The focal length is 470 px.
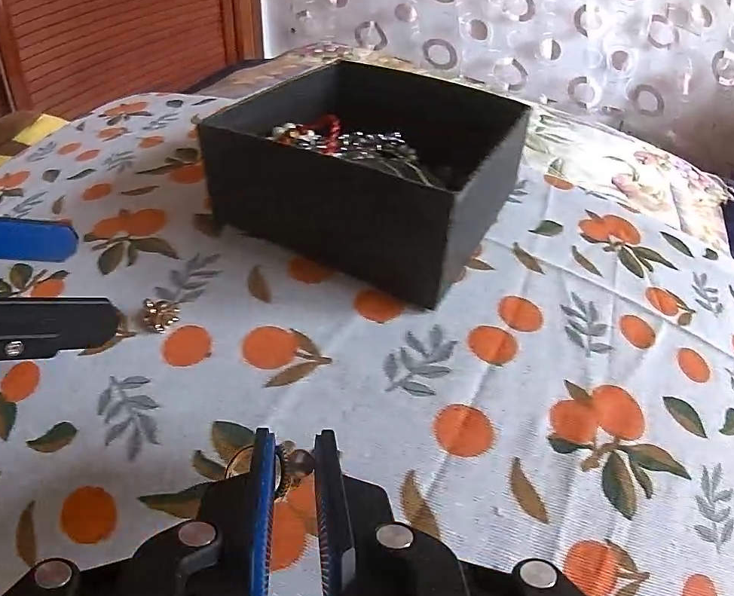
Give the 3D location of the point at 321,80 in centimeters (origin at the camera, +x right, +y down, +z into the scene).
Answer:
(-2.4, -13.3, 26.3)

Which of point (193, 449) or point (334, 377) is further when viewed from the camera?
point (334, 377)

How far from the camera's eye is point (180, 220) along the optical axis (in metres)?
0.23

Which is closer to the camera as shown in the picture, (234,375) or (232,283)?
(234,375)

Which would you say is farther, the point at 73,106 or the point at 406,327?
the point at 73,106

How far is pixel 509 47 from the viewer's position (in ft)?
5.67

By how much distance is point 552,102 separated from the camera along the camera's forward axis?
1.81 meters

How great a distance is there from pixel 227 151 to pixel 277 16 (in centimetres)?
227.1

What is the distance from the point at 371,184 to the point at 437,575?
134 millimetres

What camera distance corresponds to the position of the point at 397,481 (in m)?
0.14

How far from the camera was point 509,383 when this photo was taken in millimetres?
169

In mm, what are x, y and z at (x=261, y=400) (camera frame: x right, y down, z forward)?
(-37, 36, 157)

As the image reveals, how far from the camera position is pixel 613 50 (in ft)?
5.02

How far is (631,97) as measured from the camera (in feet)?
5.31

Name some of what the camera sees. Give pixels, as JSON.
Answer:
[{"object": "thin gold ring", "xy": [289, 466]}]

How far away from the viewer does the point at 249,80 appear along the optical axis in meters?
1.05

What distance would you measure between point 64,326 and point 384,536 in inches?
4.30

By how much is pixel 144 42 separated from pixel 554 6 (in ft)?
5.12
